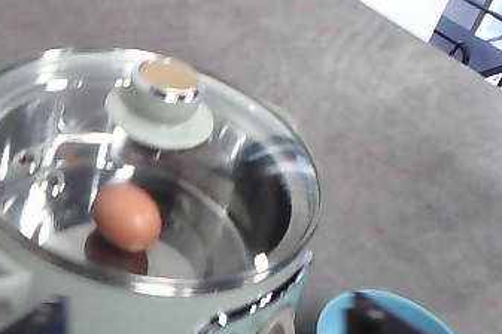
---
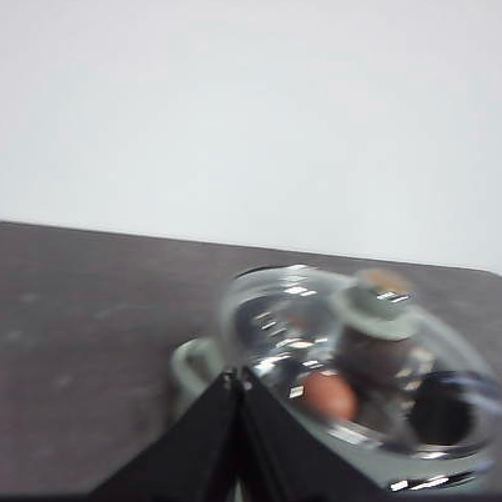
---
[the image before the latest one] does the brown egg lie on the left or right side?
Left.
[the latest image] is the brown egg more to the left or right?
Right.
